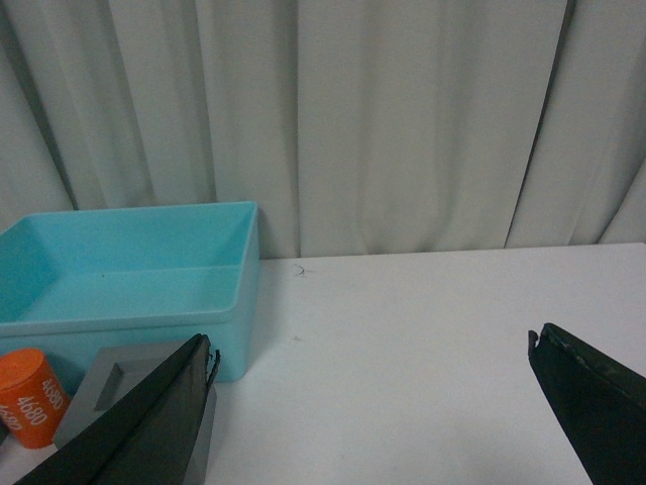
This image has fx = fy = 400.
For alignment with the square-recess cube, the direction of travel is left.
In the plane normal to the approach direction, the tool must move to align with the cylinder by 0.253 meters to the left and 0.205 meters down.
The forward offset of the square-recess cube from the gripper's fingertips along the gripper's pointing direction is 0.152 meters.
